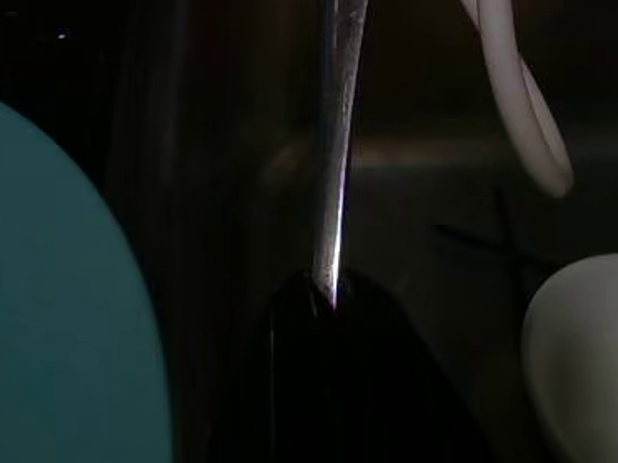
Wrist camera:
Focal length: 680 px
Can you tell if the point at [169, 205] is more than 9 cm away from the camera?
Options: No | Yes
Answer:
Yes
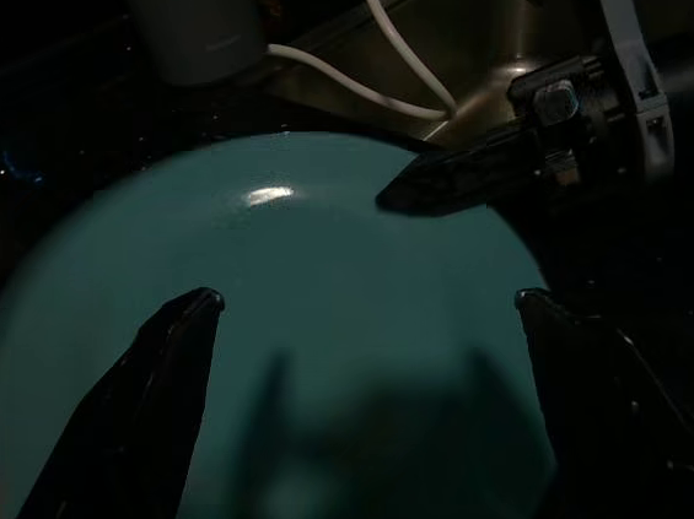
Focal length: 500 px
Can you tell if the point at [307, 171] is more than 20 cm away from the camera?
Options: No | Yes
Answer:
Yes
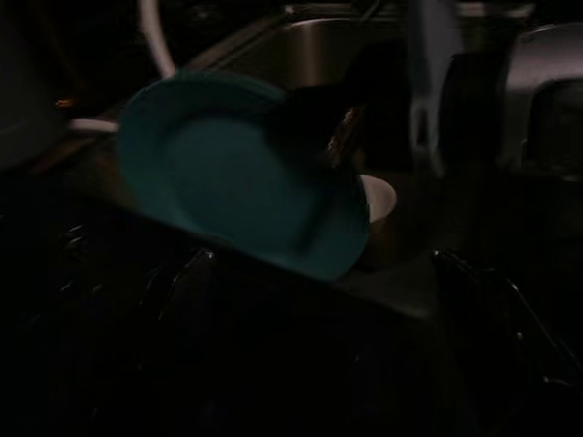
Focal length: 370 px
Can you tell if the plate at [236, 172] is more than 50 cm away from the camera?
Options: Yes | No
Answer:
No
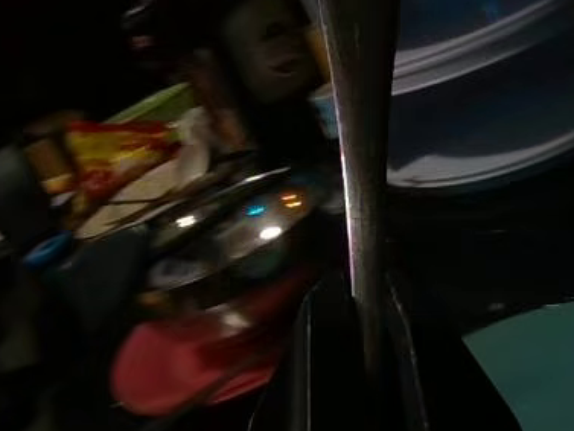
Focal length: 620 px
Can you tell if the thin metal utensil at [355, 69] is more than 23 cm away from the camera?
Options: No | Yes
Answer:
No
